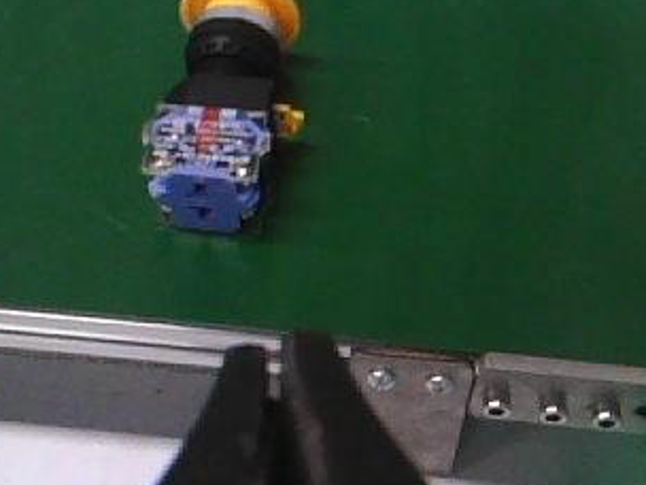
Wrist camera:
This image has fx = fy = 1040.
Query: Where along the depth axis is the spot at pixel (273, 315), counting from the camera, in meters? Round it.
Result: 0.29
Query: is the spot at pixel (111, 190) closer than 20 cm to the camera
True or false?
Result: False
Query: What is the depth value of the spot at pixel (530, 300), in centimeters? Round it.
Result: 29
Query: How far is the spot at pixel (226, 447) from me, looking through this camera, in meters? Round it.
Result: 0.09
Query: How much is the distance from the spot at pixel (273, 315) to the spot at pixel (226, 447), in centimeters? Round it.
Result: 20
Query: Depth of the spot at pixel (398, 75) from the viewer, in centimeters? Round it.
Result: 34
